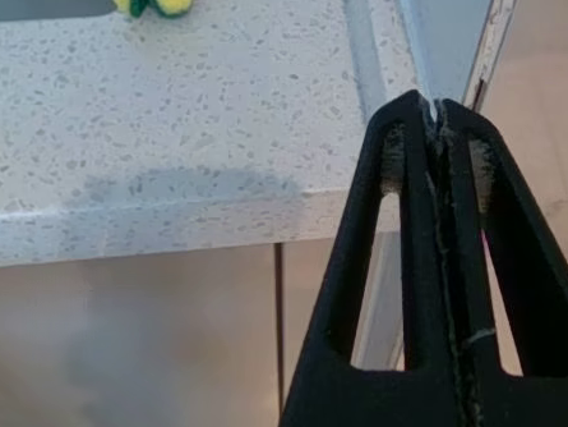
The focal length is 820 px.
**Question:** Is point (x=403, y=26) farther from the camera than point (x=433, y=30), or is it the other way around?
[1] point (x=433, y=30)
[2] point (x=403, y=26)
**Answer:** [2]

**Question:** Which is further off, point (x=232, y=299) or point (x=139, y=187)?
[1] point (x=232, y=299)
[2] point (x=139, y=187)
**Answer:** [1]

**Question:** Depth to point (x=157, y=275), please.
[1] 362 millimeters
[2] 968 millimeters
[3] 592 millimeters
[4] 222 millimeters
**Answer:** [1]

**Question:** Tell me how much more distant point (x=281, y=297) is than point (x=83, y=179).
[1] 34 millimeters
[2] 73 millimeters
**Answer:** [2]

